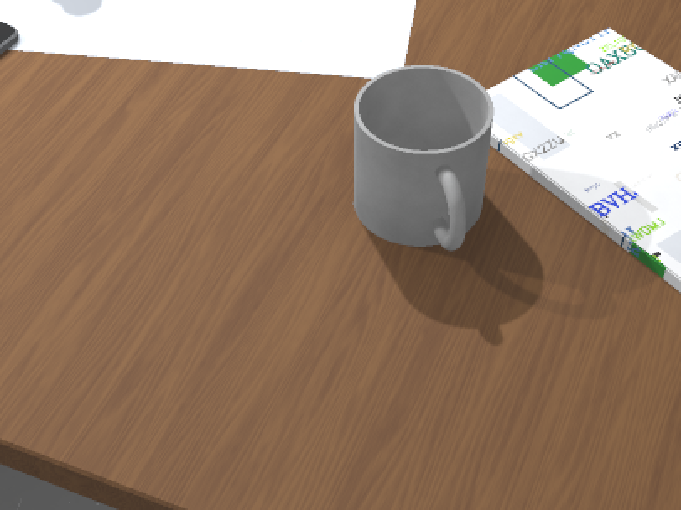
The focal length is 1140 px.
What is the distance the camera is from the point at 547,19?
930 mm

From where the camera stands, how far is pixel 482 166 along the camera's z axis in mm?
734

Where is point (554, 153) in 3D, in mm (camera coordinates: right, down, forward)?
(148, -70, 803)

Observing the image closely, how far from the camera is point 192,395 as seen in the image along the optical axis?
671mm

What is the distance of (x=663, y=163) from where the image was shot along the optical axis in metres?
0.795

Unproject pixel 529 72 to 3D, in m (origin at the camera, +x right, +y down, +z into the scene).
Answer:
(0.140, -0.135, 0.866)

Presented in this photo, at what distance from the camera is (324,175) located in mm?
804

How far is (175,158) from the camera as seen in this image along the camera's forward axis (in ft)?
2.685

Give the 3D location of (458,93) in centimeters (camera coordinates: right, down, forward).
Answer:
(7.7, -10.6, 76.1)

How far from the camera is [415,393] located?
672mm

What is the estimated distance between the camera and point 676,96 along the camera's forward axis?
33.27 inches

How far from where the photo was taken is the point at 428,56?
0.898 meters
